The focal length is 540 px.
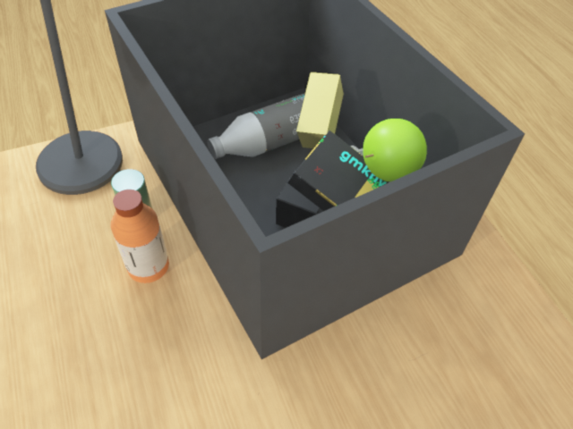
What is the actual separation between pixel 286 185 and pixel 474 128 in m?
0.240

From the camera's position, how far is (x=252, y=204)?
75.1 centimetres

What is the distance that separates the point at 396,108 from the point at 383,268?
8.69 inches

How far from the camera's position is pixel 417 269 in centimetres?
66.5

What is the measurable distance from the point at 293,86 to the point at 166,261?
0.385m

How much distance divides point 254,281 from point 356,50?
385mm

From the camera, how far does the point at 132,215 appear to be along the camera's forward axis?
584mm

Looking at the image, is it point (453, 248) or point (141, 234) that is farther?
point (453, 248)

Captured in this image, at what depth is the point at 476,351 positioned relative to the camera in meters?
0.630

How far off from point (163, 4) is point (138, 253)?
0.311 m

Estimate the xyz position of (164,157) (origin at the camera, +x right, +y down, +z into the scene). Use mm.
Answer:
(-153, -71, 674)

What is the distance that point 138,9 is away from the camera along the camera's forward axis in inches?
25.94

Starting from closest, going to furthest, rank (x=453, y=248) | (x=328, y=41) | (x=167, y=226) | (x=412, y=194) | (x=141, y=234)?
(x=412, y=194) < (x=141, y=234) < (x=453, y=248) < (x=167, y=226) < (x=328, y=41)

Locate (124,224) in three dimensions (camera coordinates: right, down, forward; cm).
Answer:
(-17.8, 1.1, 59.2)

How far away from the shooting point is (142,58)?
0.595 meters

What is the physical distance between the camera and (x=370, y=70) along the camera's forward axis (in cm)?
71.6

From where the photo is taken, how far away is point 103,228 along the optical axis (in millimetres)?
722

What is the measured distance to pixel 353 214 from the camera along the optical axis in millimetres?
476

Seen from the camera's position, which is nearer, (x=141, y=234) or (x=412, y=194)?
(x=412, y=194)

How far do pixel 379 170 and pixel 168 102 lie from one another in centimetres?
22.9

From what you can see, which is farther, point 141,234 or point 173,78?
point 173,78

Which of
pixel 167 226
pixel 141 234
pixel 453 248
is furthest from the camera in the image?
pixel 167 226

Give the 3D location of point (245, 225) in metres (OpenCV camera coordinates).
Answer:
(-0.035, 0.010, 0.459)
